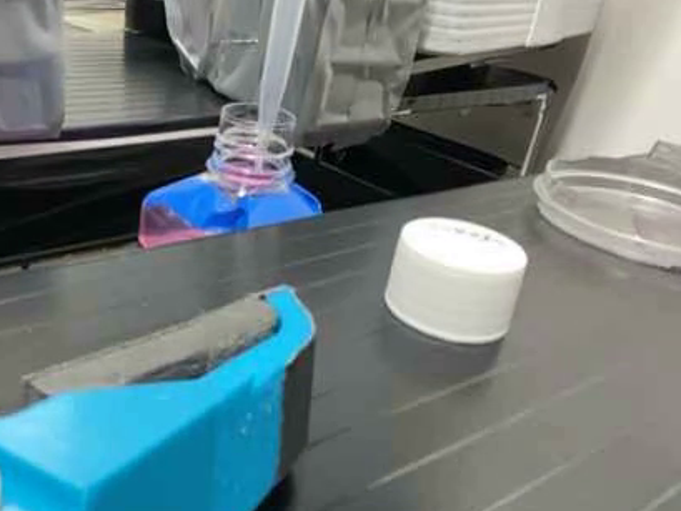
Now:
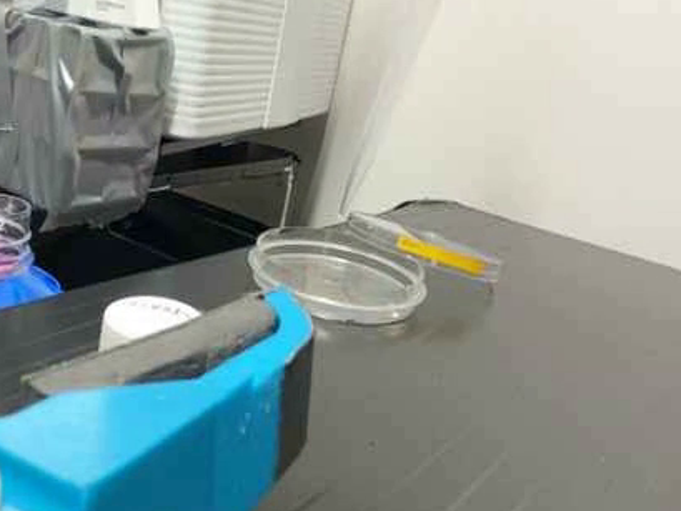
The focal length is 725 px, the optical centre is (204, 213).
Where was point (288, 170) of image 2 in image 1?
[542, 98]
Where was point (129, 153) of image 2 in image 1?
[380, 69]
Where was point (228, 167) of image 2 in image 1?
[475, 91]
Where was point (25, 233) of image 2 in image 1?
[287, 148]
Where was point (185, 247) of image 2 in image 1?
[406, 181]
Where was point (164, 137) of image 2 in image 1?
[418, 52]
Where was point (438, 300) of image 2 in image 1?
out of view
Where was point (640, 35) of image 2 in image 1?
out of view
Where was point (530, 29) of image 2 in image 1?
out of view
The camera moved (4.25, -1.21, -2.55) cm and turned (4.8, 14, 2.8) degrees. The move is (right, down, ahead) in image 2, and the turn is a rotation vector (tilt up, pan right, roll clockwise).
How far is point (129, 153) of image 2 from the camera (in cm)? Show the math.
Match in image 1: (380, 69)
Lens distortion: small
Corrected for the turn = (380, 69) rotated by (-4.8, -14, -2.8) degrees = (193, 131)
Parallax in x = 193 - 129 = 64 px
Pixels from centre = 193 - 204 = -11 px
Depth = (focal length * move right - pixels from centre * move ahead) / parallax = (725 * 4.25 - (-11) * (-2.55)) / 64 = (3081.25 - 28.05) / 64 = 3053.2 / 64 = 47.7 cm
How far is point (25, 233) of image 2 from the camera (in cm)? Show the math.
Match in image 1: (287, 148)
Lens distortion: small
Corrected for the turn = (287, 148) rotated by (-4.8, -14, -2.8) degrees = (107, 209)
Parallax in x = 107 - 25 = 82 px
Pixels from centre = 107 - 204 = -97 px
Depth = (focal length * move right - pixels from centre * move ahead) / parallax = (725 * 4.25 - (-97) * (-2.55)) / 82 = (3081.25 - 247.35) / 82 = 2833.9 / 82 = 34.6 cm
